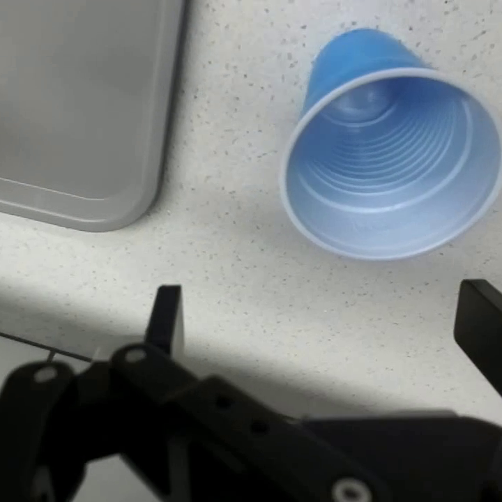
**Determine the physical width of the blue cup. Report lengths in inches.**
Approx. 3.4 inches

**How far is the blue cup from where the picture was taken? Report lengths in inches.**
Approx. 11.0 inches

